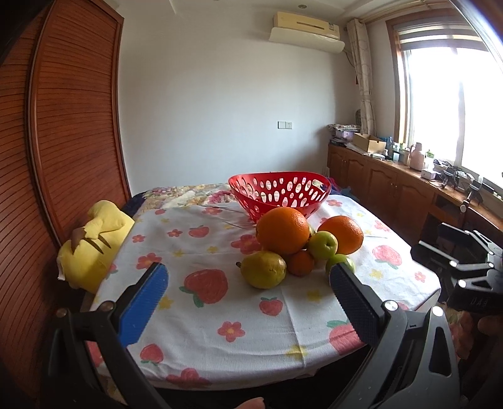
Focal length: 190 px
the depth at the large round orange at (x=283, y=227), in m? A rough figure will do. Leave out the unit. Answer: 0.29
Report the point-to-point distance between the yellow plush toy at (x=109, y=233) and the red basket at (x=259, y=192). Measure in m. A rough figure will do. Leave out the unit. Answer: 0.54
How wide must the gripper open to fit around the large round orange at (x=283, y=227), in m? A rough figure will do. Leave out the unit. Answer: 0.08
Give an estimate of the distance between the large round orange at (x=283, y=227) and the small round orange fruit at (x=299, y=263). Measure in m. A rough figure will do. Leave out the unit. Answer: 0.07
